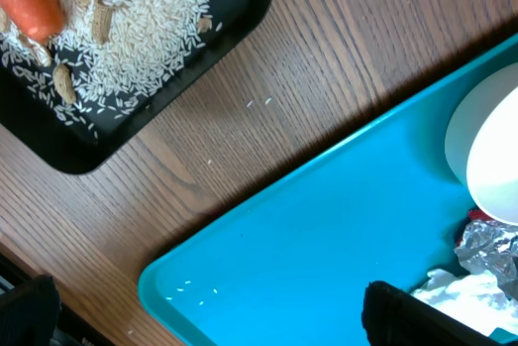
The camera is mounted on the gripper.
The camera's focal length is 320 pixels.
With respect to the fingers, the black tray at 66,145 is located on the left.
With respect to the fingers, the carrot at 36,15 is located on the left.
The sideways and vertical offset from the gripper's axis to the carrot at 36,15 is 10.3 centimetres left and 7.6 centimetres up.
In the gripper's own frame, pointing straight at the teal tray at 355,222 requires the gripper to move down.
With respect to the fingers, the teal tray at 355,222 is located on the right.
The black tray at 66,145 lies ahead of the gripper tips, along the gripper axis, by 16.2 centimetres.
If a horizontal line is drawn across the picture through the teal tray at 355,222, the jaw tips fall below it.
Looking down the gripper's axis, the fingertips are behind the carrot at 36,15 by 13.9 centimetres.
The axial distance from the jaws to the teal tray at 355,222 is 16.8 centimetres.
